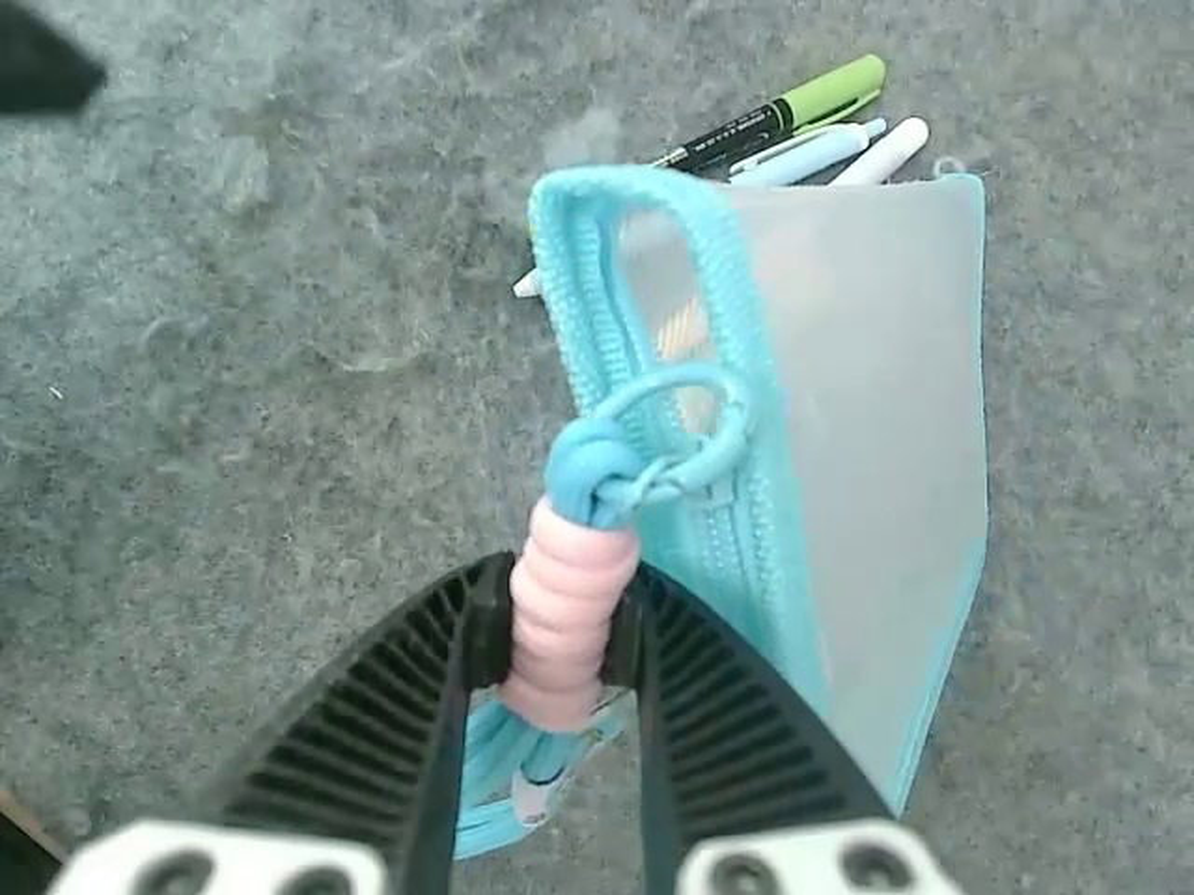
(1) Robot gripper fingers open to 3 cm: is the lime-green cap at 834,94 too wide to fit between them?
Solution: No
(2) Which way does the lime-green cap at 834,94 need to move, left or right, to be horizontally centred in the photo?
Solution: Left
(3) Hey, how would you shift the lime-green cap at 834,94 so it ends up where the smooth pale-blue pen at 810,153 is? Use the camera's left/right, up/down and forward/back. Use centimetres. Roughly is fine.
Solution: Left by 1 cm, then down by 2 cm, then back by 0 cm
